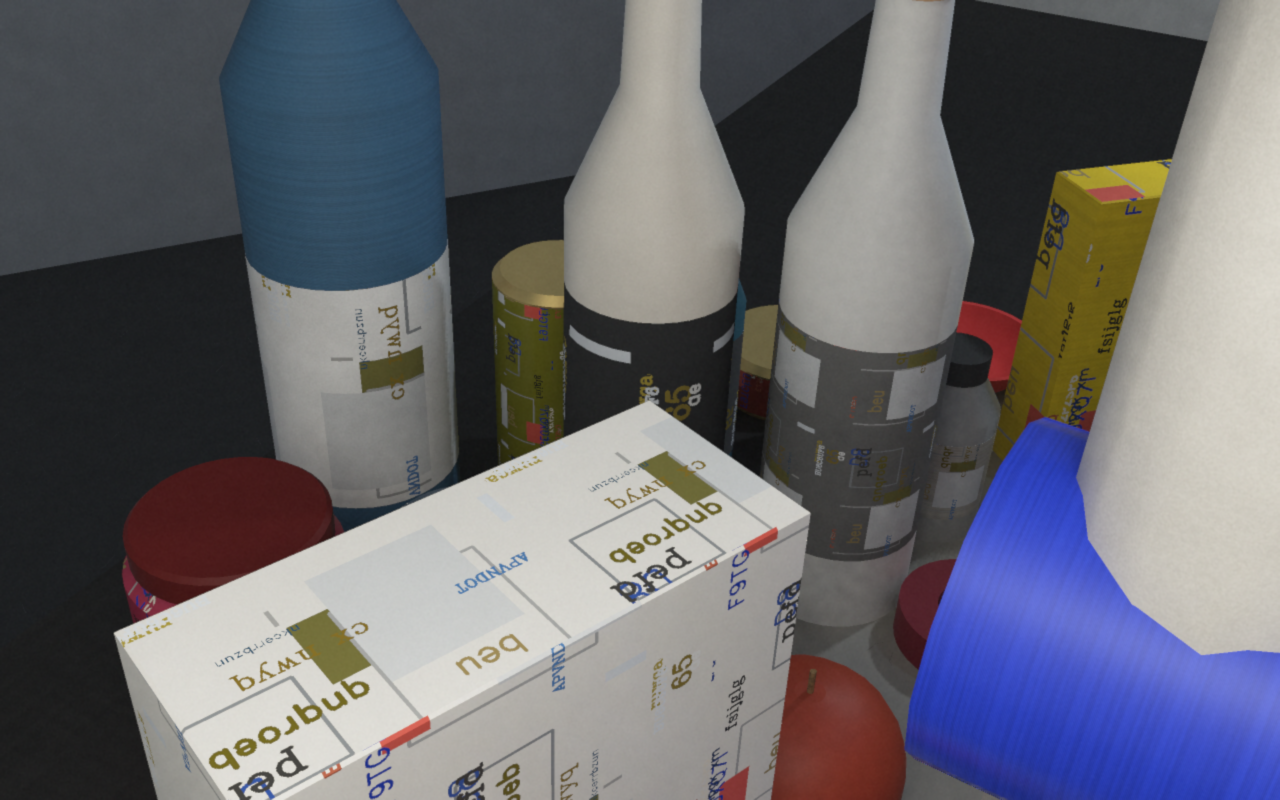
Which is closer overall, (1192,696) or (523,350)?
(1192,696)

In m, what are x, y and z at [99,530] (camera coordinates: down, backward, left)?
(0.204, -2.000, 0.843)

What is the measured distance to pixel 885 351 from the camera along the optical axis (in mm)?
515

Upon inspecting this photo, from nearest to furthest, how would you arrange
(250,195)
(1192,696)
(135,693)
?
1. (1192,696)
2. (135,693)
3. (250,195)

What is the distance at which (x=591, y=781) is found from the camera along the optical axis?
323 millimetres

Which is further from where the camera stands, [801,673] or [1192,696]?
[801,673]

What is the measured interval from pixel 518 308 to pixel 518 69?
8.114ft

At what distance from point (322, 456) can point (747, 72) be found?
2846mm

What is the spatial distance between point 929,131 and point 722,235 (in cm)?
9.0

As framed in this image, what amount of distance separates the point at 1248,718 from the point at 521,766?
15.7 centimetres

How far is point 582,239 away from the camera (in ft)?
1.715

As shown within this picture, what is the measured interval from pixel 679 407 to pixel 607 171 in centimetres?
10.8

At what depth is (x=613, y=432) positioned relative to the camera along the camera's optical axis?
35.8cm

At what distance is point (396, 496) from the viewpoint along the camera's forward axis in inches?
23.59

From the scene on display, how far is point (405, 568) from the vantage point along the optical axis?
1.012 ft

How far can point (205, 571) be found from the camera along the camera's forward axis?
18.29 inches

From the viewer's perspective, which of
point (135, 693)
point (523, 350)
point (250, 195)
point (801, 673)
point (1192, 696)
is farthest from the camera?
point (523, 350)

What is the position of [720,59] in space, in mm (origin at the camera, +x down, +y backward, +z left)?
(-851, -3206, -201)

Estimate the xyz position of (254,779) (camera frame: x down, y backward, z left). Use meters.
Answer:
(0.075, -0.255, 0.077)

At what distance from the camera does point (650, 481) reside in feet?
1.117

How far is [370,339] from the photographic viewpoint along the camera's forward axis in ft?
1.802

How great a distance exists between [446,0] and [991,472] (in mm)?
2367
